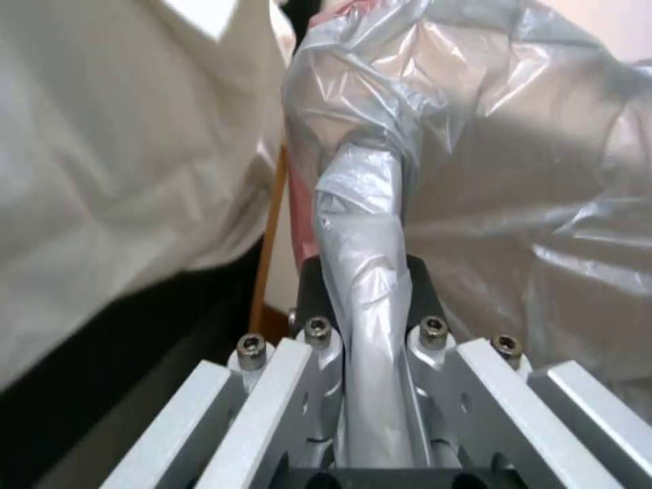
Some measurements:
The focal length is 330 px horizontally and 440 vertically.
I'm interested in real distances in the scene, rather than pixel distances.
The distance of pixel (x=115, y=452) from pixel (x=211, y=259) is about 20.8 cm.
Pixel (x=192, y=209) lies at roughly 23.0 cm from the camera.
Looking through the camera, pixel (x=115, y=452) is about 39.1 cm away.
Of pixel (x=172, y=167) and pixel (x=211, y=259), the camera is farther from pixel (x=211, y=259).
